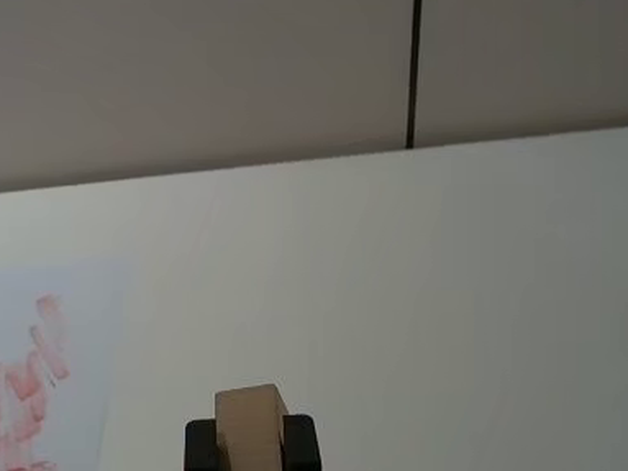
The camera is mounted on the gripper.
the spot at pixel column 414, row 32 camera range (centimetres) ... 35.5
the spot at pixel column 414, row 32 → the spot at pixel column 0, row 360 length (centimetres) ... 27.5
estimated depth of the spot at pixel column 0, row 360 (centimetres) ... 31.0
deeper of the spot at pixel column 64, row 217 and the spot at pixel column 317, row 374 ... spot at pixel column 64, row 217
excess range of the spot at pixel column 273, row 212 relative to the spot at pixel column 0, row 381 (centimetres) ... 7.0
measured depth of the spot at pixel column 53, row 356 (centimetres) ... 31.0
